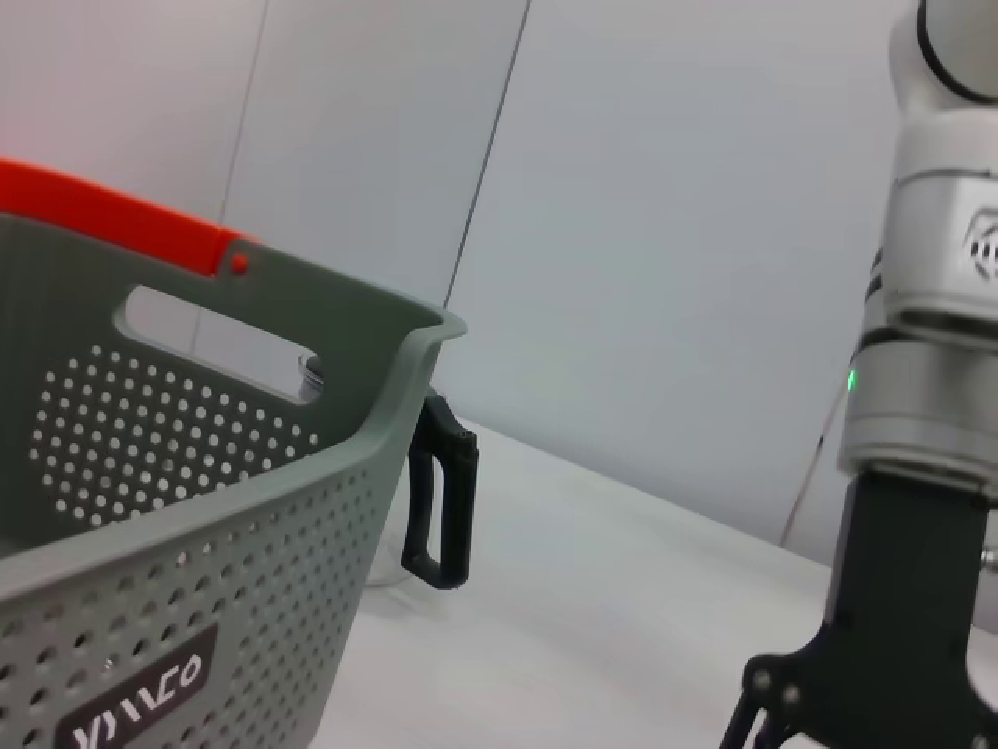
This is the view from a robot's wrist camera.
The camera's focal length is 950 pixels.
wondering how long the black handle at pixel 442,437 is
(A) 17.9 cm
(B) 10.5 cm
(B) 10.5 cm
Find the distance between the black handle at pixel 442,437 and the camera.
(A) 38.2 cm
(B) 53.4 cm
(B) 53.4 cm
